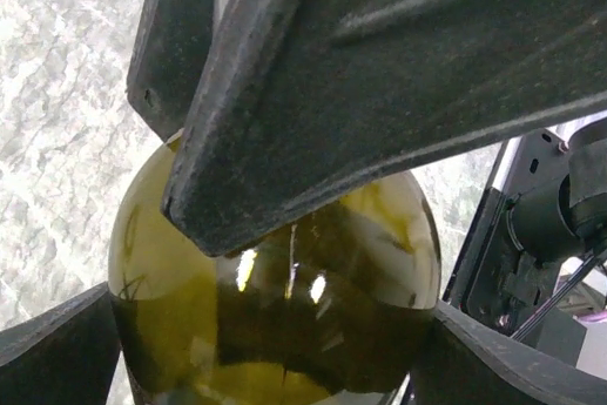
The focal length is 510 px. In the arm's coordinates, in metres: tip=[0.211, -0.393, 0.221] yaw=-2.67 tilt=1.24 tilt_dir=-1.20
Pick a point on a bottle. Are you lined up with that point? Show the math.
Bottle: pixel (275, 331)
Going straight down, the gripper lands at: (262, 295)
Gap right in the image ≈ -0.010 m, after correcting for the viewing angle (in raw pixels, the point is right of the landing spot)
Gap up in the image ≈ -0.020 m
Image right, in the arm's axes = (cos(yaw), sin(yaw)) = (cos(-2.67), sin(-2.67)) = (-0.891, -0.454)
Image up, in the arm's axes = (-sin(yaw), cos(yaw)) = (0.454, -0.891)
Move = gap right × image right + gap up × image up = -0.010 × (-0.891, -0.454) + (-0.020) × (0.454, -0.891) = (0.000, 0.022) m
Target = tip + move = (0.211, -0.393) + (0.000, 0.022) = (0.211, -0.371) m
Distance to move = √(0.000² + 0.022²) = 0.022 m
Lined up (within 0.02 m)? 0.022 ≥ 0.02, so no
